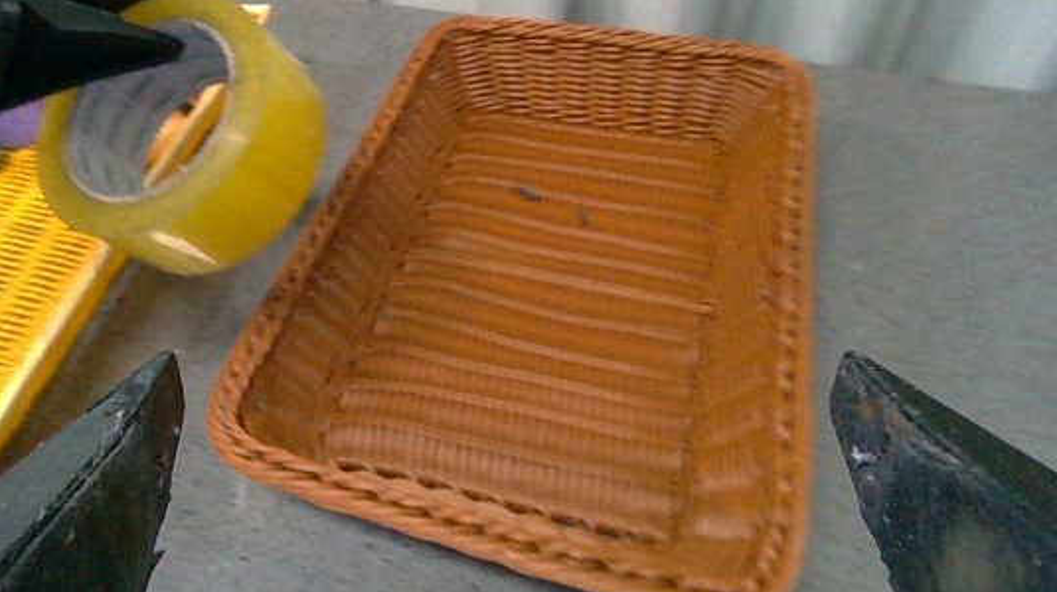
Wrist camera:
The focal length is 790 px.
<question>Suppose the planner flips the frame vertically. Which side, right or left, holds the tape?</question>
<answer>Left</answer>
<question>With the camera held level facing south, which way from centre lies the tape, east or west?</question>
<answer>East</answer>
